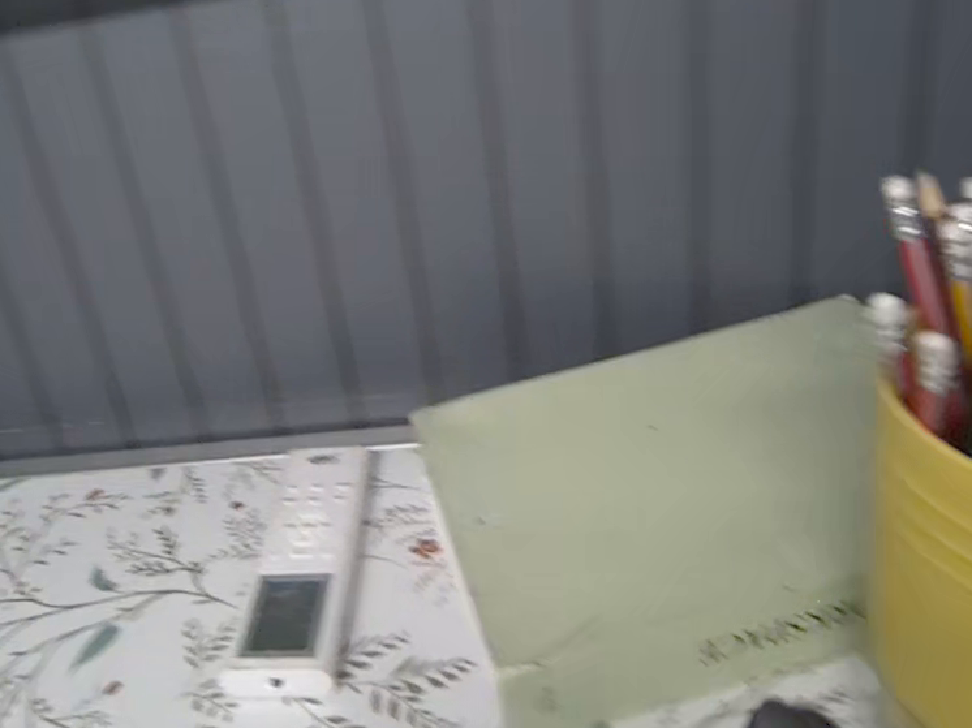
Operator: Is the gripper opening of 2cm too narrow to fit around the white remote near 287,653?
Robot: yes
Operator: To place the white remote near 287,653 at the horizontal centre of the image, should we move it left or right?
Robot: right
